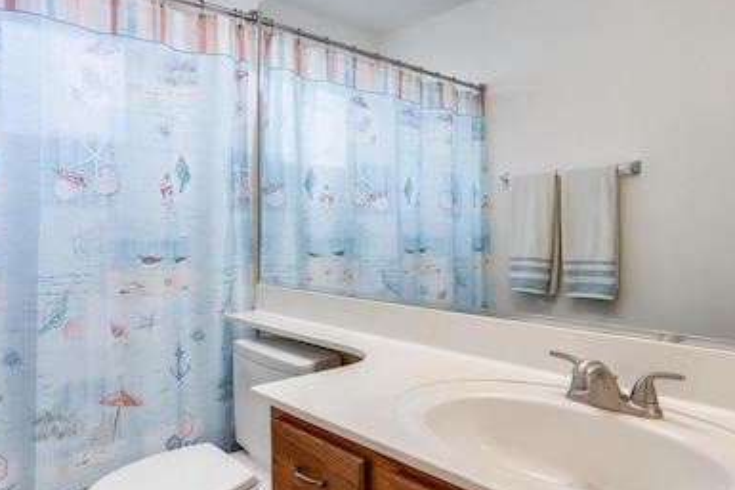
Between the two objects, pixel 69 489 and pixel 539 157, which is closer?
pixel 539 157

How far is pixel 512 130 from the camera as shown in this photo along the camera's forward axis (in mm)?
1265

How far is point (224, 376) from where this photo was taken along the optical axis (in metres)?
1.81

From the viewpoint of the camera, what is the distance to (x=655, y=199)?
1058mm

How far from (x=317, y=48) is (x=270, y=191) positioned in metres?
0.54

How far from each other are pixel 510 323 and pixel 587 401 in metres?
0.28

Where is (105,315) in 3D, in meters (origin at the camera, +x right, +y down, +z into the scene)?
(-0.84, 0.22, 1.54)

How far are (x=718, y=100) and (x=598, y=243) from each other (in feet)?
1.08

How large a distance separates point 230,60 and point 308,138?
1.33 feet

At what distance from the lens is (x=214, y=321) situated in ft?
5.86

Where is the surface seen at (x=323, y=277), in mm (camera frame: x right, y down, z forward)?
(-167, 113, 1804)

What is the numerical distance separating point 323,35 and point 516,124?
857mm

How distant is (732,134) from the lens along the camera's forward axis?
3.19ft

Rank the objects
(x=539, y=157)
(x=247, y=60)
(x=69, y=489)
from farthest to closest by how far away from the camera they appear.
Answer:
(x=247, y=60) → (x=69, y=489) → (x=539, y=157)

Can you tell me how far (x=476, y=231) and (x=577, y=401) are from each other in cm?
50

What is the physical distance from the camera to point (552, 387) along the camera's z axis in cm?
106

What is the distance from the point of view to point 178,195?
169 centimetres

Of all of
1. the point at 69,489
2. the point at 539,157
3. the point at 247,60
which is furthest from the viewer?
the point at 247,60

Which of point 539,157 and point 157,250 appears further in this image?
point 157,250

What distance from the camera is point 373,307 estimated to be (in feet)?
5.00

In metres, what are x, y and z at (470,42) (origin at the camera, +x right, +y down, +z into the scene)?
(0.26, -0.53, 1.34)

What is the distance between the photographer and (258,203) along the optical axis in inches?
75.1

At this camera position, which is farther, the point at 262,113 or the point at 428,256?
the point at 262,113
